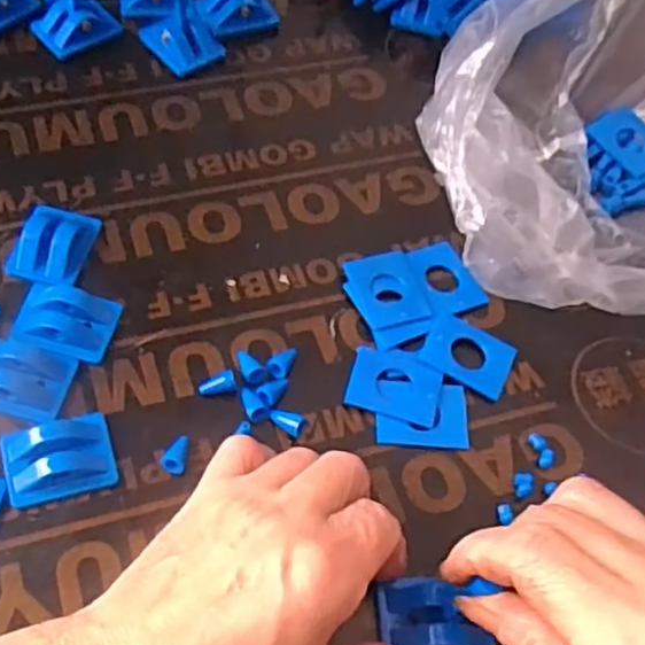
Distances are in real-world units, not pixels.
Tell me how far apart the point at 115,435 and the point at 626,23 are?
1.120 ft

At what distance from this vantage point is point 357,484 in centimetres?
27.4

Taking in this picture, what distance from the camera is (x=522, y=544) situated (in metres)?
0.234

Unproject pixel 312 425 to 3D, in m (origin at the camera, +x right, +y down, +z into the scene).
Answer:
(-0.005, 0.046, 0.337)

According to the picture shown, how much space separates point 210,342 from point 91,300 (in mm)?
59

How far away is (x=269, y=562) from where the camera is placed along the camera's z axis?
0.225 m

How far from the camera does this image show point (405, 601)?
0.954 ft

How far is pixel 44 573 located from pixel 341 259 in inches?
8.18

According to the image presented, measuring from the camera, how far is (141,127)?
1.407ft

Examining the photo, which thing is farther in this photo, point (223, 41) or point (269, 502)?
point (223, 41)

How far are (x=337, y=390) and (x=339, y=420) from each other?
1.5 centimetres

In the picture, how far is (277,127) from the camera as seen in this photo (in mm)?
444

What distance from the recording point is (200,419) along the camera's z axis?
13.04 inches

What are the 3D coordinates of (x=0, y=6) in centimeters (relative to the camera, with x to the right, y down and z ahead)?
(-19.2, -18.7, 45.9)

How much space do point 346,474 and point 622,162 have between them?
0.281 meters

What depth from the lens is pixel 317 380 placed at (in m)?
0.351

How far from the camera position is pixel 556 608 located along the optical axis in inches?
8.82

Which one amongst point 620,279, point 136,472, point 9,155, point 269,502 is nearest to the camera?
point 269,502

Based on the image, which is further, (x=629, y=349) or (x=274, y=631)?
(x=629, y=349)

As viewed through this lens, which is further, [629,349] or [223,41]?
[223,41]

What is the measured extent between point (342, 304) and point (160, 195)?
11.5 cm

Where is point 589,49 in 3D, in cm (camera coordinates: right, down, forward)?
(14.2, -14.4, 44.2)

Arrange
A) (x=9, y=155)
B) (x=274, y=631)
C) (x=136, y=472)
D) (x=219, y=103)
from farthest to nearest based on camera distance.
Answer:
(x=219, y=103), (x=9, y=155), (x=136, y=472), (x=274, y=631)
